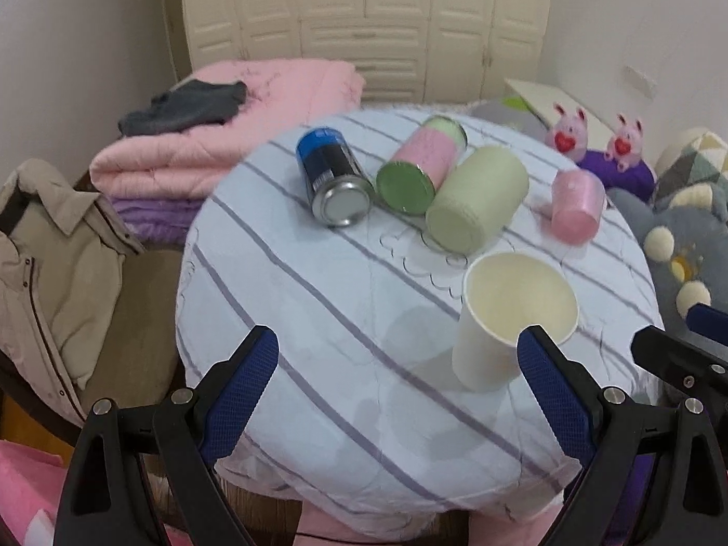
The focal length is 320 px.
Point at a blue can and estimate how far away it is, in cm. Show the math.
Pixel: (332, 176)
Edges: (307, 192), (357, 161)
Size in the image = sqrt((357 - 307)^2 + (192 - 161)^2) = 59 px
Actual size: about 5.8 cm
Distance from the camera = focal length * actual size / size in the image = 320 * 5.8 / 59 = 31.5 cm
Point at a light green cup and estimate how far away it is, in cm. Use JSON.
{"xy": [477, 197], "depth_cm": 27.9}
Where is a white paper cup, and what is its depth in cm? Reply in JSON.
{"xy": [507, 320], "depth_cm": 20.0}
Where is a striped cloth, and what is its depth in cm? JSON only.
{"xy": [325, 314], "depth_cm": 25.2}
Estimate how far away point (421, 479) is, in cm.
16.6
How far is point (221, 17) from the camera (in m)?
1.439
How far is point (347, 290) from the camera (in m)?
0.271
